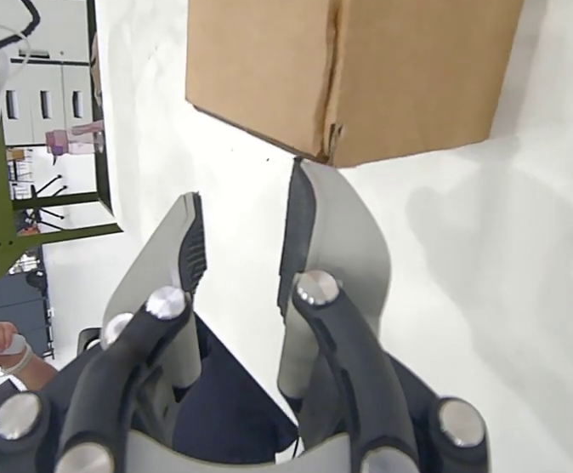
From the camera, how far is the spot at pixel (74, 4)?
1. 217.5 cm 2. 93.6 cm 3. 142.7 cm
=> 2
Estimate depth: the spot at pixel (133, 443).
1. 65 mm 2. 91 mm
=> 1
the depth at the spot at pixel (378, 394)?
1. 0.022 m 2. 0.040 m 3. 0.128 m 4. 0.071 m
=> 4
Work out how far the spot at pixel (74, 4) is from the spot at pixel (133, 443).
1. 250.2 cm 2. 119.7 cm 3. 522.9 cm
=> 2
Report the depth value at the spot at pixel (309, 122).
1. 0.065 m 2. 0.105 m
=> 2
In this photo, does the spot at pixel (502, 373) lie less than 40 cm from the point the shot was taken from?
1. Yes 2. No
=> 1
